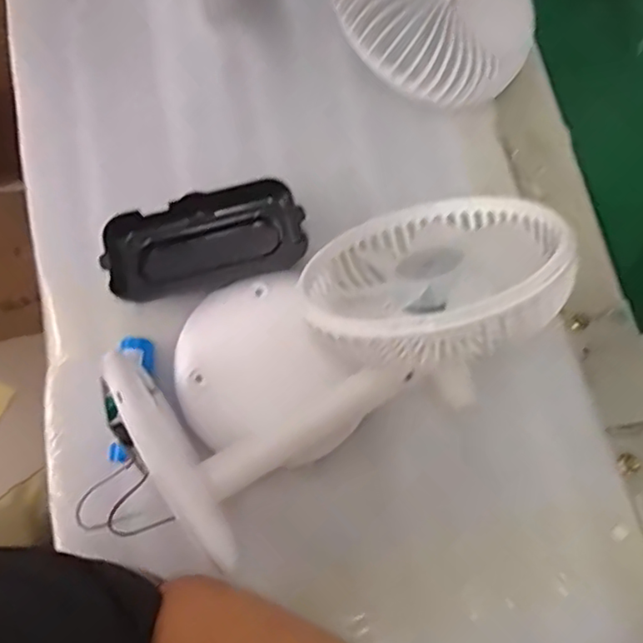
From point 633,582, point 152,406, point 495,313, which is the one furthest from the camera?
point 633,582

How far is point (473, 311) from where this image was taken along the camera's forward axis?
0.238 meters

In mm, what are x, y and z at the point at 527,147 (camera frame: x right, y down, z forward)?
(129, -109, 379)

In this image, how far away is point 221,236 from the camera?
0.356 metres

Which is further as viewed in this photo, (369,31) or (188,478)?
(369,31)

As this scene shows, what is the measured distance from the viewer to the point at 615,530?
322 mm

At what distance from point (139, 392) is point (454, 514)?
17.8 cm

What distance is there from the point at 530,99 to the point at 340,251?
6.43 inches

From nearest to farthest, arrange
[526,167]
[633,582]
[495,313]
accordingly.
1. [495,313]
2. [633,582]
3. [526,167]

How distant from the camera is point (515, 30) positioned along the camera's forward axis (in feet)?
1.227

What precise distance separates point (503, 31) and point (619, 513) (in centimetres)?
28.8

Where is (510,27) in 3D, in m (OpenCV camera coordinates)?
(0.116, -0.181, 0.372)

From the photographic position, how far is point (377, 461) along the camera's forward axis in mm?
340

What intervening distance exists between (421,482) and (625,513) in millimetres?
110

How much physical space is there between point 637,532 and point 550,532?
1.82 inches

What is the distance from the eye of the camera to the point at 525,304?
24.2 centimetres

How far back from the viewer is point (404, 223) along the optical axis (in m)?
0.351

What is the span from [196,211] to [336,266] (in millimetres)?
89

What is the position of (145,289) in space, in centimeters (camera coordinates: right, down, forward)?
(-9.9, -1.8, 34.2)

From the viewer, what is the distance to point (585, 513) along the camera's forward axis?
0.327m

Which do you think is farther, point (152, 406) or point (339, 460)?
point (339, 460)

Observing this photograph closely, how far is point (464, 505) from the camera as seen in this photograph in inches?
13.00
